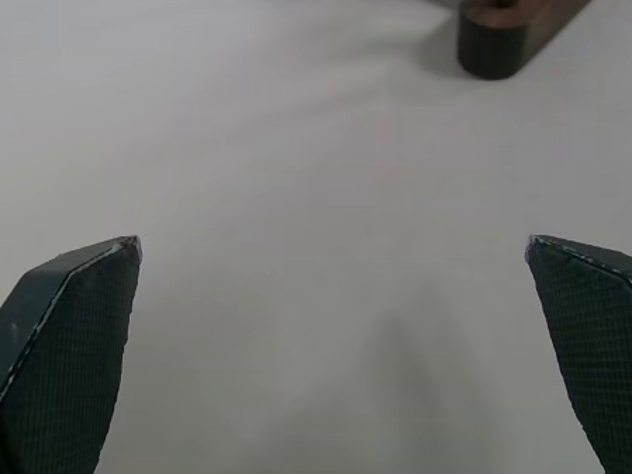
Question: Is the distance from the camera to the spot at (460, 460) smaller than the distance from the camera to the spot at (361, 27)? Answer yes or no.
Answer: yes

Question: Say which is nearer to the lens: the spot at (617, 402) or the spot at (325, 58).
Answer: the spot at (617, 402)

Question: Next: the spot at (408, 357) or the spot at (477, 30), which is closer to the camera?
Answer: the spot at (408, 357)

